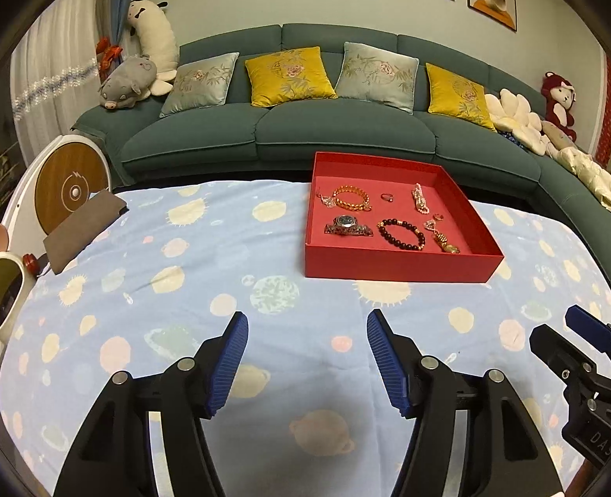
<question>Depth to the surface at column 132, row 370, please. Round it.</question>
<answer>Around 7 in.</answer>
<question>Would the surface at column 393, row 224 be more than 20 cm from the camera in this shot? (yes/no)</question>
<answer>Yes.</answer>
